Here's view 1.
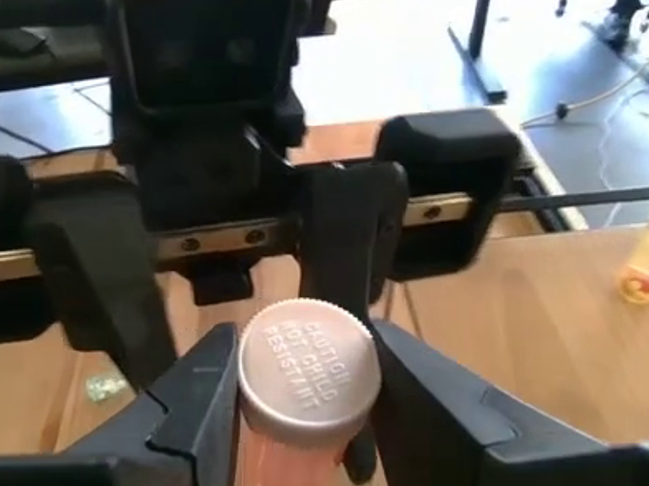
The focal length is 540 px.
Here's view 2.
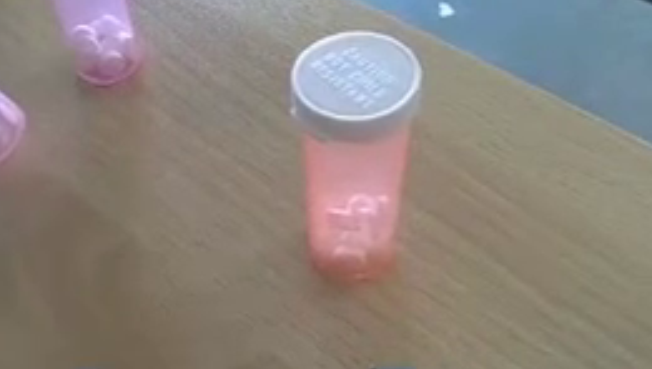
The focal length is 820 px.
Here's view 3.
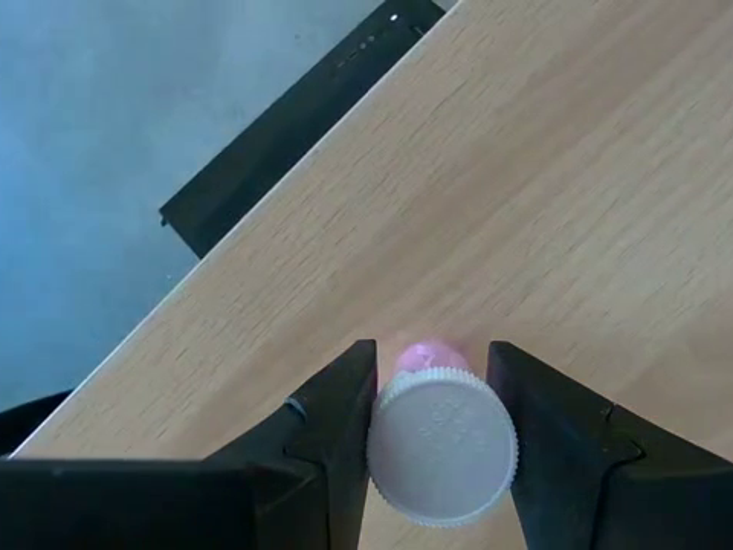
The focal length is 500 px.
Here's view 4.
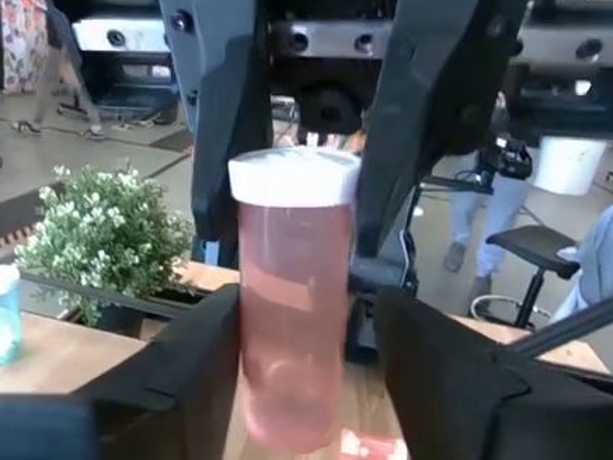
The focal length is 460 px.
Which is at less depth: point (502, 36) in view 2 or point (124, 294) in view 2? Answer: Point (124, 294) in view 2.
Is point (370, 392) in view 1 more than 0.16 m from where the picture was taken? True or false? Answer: False.
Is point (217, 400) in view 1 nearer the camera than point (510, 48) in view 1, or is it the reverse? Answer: Point (217, 400) in view 1.
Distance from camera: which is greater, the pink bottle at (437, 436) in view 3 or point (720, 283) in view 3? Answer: Point (720, 283) in view 3.
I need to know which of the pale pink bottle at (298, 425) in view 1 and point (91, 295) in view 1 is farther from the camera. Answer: Point (91, 295) in view 1.
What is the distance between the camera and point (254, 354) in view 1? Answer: Approximately 0.094 m.
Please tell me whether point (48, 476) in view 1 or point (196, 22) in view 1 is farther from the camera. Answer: Point (196, 22) in view 1.
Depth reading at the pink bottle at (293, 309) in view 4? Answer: Approximately 0.095 m.
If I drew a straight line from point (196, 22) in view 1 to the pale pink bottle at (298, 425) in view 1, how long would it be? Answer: Approximately 0.095 m.
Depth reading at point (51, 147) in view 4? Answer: Approximately 4.248 m.
